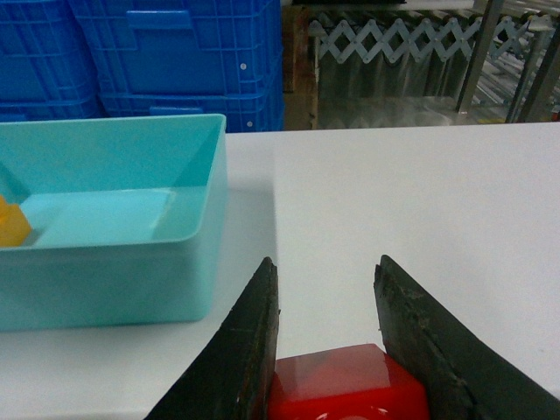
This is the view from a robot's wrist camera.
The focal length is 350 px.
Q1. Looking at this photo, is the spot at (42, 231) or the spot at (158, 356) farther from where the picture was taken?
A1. The spot at (42, 231).

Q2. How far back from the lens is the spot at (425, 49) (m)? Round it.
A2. 1.45 meters.

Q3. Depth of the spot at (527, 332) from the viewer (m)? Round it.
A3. 0.30 meters.

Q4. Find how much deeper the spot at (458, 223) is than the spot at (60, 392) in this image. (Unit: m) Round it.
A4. 0.16 meters.

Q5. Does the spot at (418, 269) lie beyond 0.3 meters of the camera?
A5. Yes.

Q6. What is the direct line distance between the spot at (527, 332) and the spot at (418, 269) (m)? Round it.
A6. 0.11 meters.

